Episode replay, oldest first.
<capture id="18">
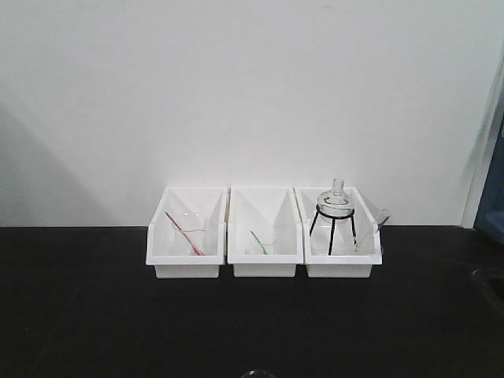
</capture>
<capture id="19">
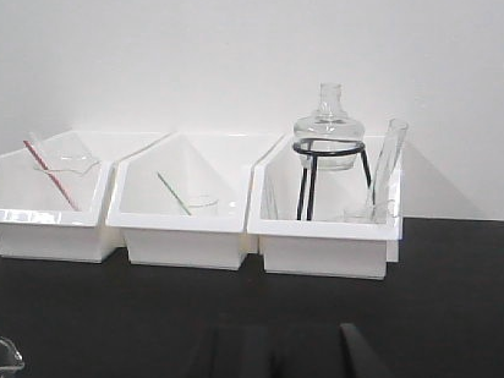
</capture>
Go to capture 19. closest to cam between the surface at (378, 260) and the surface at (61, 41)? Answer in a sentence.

The surface at (378, 260) is closer to the camera.

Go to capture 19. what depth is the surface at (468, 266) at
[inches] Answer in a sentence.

It's about 25.8 inches away.

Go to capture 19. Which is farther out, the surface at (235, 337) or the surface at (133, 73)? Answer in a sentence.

That's the surface at (133, 73).

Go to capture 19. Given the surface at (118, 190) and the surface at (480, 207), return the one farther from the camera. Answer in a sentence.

It would be the surface at (480, 207).

